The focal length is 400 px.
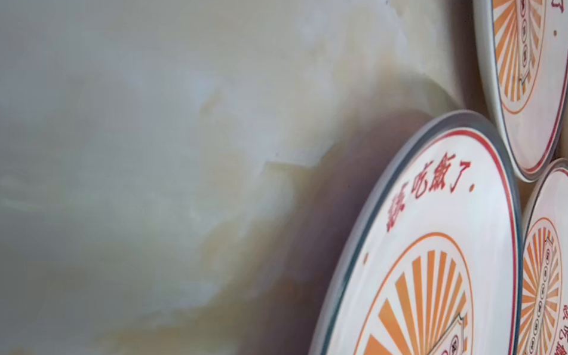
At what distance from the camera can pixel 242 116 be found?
0.283 feet

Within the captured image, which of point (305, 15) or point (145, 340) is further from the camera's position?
point (305, 15)

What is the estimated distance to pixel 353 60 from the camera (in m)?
0.11

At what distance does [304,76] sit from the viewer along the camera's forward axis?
0.10 m

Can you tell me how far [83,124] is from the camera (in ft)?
0.21

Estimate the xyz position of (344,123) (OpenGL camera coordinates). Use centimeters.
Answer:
(1.7, 1.3, -11.2)

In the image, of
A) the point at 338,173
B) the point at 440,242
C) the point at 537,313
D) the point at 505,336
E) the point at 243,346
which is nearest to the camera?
the point at 243,346

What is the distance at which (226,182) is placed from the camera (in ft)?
0.28

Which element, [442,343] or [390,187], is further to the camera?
[442,343]

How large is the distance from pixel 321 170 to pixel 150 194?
0.152 feet

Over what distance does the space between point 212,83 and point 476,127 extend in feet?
0.32

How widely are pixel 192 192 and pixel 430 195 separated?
9.2 centimetres

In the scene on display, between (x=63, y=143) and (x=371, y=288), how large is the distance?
0.09m

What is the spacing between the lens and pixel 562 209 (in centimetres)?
29.4

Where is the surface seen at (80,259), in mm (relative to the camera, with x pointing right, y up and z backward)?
(-31, -12, -65)

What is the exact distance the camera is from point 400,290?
0.13 metres

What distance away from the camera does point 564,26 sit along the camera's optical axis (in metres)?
0.26
